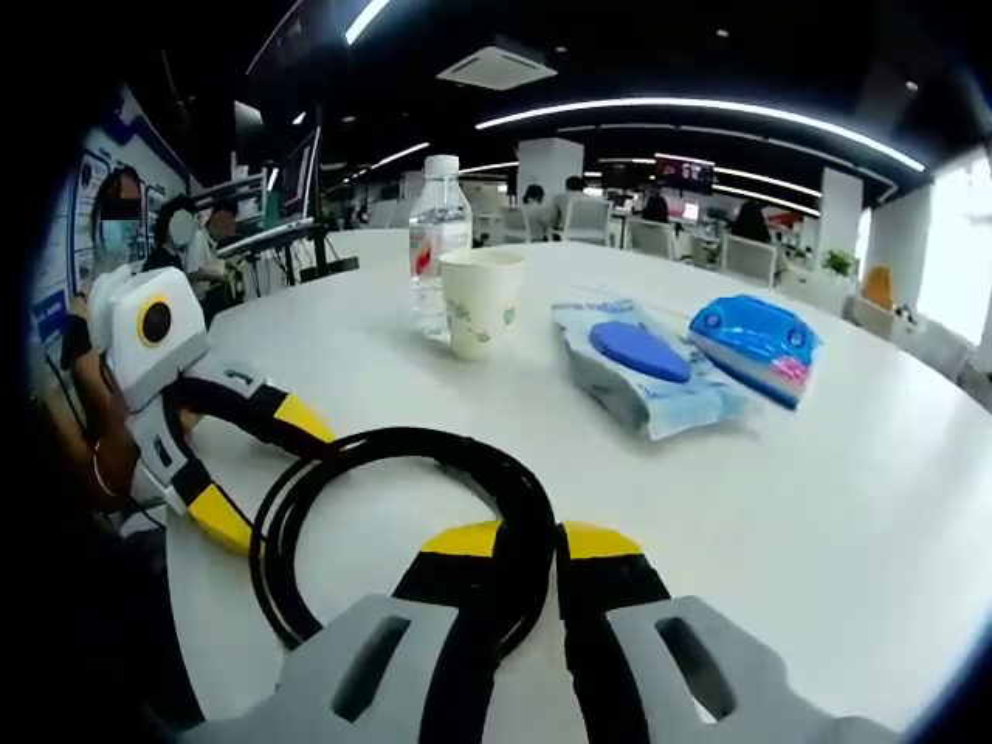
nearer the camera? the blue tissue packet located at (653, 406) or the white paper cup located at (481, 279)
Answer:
the blue tissue packet
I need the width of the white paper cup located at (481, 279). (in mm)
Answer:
roughly 55 millimeters
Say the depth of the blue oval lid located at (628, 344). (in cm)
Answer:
roughly 26 centimeters
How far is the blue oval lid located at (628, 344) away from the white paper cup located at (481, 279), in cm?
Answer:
roughly 13 centimeters
